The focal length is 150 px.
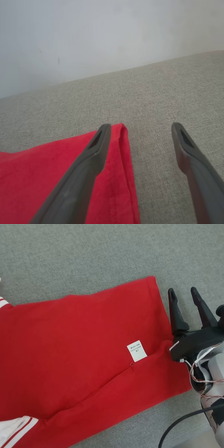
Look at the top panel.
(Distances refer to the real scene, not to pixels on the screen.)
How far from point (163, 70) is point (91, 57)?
0.242 m

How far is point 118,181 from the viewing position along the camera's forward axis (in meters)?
0.127

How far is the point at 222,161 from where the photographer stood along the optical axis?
11.7 cm

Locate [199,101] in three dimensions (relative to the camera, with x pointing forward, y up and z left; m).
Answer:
(0.178, 0.014, -0.111)

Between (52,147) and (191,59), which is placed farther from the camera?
(191,59)

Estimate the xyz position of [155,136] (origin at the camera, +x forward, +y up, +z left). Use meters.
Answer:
(0.155, -0.026, -0.045)

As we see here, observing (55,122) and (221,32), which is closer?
(55,122)

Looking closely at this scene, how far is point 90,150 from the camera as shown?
0.084 meters

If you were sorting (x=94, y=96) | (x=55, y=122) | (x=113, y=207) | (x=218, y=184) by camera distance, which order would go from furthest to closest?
(x=94, y=96)
(x=55, y=122)
(x=113, y=207)
(x=218, y=184)

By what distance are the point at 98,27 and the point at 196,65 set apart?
26.5 centimetres

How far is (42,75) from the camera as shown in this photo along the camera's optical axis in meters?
0.474

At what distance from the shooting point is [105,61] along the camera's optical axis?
1.473 feet

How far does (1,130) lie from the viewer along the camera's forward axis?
230 millimetres

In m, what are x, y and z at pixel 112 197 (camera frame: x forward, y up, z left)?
(0.120, -0.066, -0.001)

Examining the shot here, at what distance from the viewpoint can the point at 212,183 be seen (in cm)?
5.7

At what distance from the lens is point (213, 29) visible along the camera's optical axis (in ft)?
1.244

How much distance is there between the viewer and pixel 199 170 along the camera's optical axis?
0.064 m

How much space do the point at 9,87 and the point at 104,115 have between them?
41.2 cm

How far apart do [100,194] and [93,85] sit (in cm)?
18.7

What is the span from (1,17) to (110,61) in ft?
0.853

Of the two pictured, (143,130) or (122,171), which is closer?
(122,171)

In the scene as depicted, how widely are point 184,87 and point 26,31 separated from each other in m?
0.395

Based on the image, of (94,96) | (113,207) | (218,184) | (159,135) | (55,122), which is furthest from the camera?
(94,96)
